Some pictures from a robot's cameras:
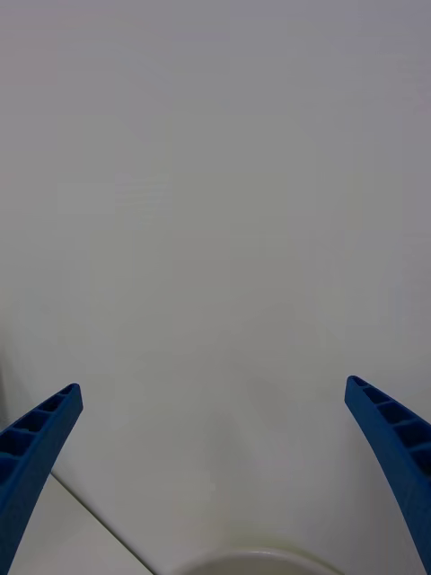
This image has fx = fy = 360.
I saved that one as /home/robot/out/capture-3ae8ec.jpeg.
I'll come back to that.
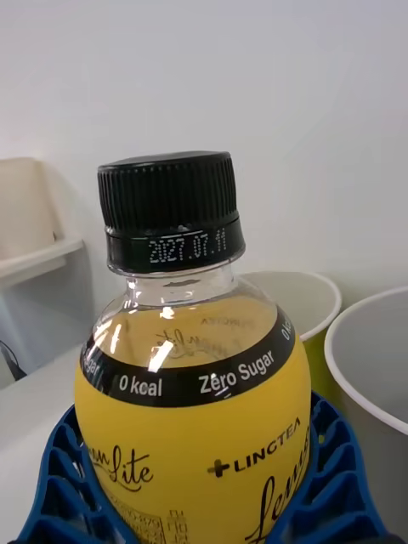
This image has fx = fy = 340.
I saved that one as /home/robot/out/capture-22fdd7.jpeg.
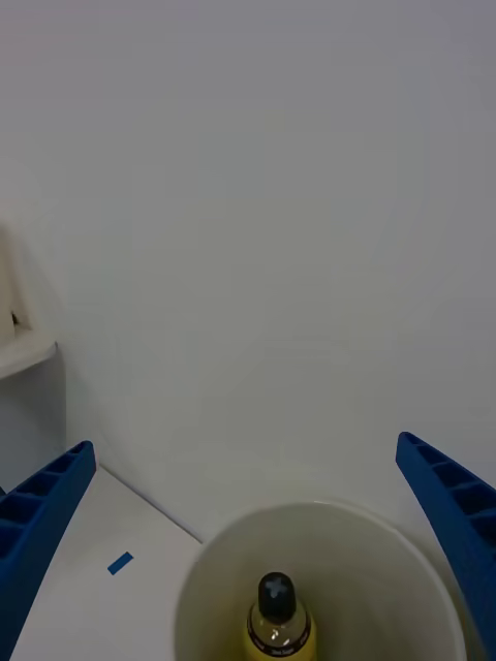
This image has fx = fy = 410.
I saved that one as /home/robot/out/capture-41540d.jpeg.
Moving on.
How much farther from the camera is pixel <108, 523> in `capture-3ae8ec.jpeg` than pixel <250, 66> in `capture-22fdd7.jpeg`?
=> 116 millimetres
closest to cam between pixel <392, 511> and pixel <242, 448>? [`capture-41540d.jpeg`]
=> pixel <392, 511>
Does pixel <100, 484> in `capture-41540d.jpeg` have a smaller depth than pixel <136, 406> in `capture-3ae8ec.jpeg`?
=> no
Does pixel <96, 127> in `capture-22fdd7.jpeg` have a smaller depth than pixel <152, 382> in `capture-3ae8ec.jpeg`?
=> no
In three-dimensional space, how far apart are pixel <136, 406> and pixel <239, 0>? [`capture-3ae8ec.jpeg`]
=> 348 millimetres
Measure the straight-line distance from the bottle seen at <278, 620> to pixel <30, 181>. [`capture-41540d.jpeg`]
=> 620 millimetres
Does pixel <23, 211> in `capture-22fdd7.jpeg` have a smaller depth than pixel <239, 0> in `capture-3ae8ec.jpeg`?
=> no
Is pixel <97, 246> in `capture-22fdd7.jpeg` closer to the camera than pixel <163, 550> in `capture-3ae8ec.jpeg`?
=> no
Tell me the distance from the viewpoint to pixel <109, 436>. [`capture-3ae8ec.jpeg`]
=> 421 millimetres
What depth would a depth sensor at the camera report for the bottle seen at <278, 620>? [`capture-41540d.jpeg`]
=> 307 millimetres
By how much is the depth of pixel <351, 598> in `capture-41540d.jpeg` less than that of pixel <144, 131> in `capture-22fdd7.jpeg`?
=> 187 millimetres
